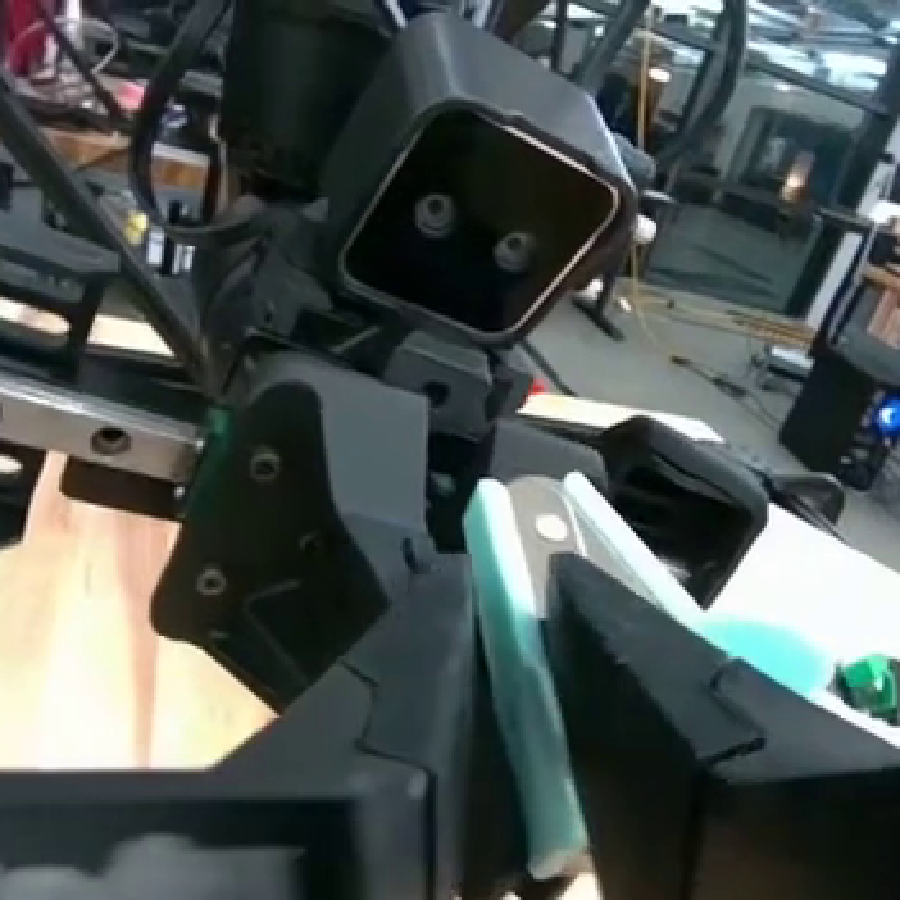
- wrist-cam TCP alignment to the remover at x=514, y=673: 0.3 cm to the left, then 0.3 cm down.
